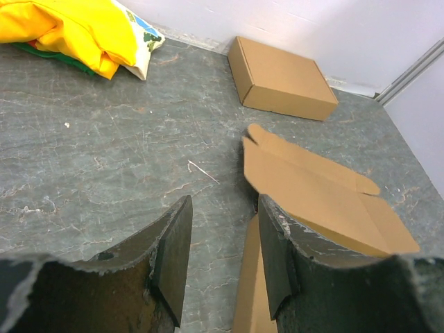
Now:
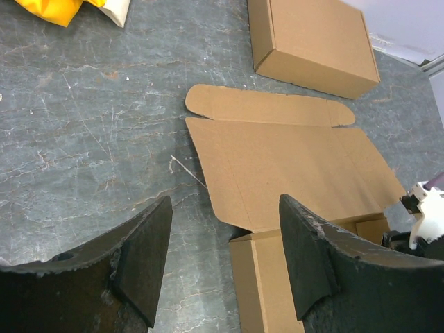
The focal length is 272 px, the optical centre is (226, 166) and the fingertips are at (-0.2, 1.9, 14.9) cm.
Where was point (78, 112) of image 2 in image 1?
[119, 133]
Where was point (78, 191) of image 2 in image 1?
[124, 183]
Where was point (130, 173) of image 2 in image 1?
[159, 171]
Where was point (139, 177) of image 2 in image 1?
[166, 175]
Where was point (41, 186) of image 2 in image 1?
[98, 180]
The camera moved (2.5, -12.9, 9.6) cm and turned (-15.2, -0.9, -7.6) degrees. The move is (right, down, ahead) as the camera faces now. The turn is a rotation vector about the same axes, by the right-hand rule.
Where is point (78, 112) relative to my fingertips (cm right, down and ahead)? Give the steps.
Same point in image 1: (119, 133)
Lens distortion: small
Without the rotation = (119, 133) rotated by (15.2, 0.9, 7.6) degrees = (126, 41)
Disparity in y = 41 - 112 = -71 px
Pixels from centre = 41 - 166 = -125 px
Depth = (focal length * move down - pixels from centre * move ahead) / disparity = (272 * (-12.9) - (-125) * 9.6) / (-71) = (-3508.8 - (-1200)) / (-71) = -2308.8 / (-71) = 32.5 cm
Right of the camera = (x - centre x) * depth / focal length = (78 - 226) * 32.5 / 272 = -17.7 cm
Down from the camera = (y - centre y) * depth / focal length = (112 - 166) * 32.5 / 272 = -6.5 cm
Offset = (right, down, depth) - fingertips = (-17.7, -6.5, 32.5) - (-0.2, 1.9, 14.9) = (-17.5, -8.4, 17.6) cm
Would the fingertips close on that exact spot? no
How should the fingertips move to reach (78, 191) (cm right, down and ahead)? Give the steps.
Same point in image 1: (124, 183)
Lens distortion: small
Without the rotation = (124, 183) rotated by (15.2, 0.9, 7.6) degrees = (130, 97)
Disparity in y = 97 - 191 = -94 px
Pixels from centre = 97 - 166 = -69 px
Depth = (focal length * move down - pixels from centre * move ahead) / disparity = (272 * (-12.9) - (-69) * 9.6) / (-94) = (-3508.8 - (-662.4)) / (-94) = -2846.4 / (-94) = 30.3 cm
Right of the camera = (x - centre x) * depth / focal length = (78 - 226) * 30.3 / 272 = -16.5 cm
Down from the camera = (y - centre y) * depth / focal length = (191 - 166) * 30.3 / 272 = 2.8 cm
Offset = (right, down, depth) - fingertips = (-16.5, 2.8, 30.3) - (-0.2, 1.9, 14.9) = (-16.3, 0.9, 15.4) cm
Would the fingertips close on that exact spot? no
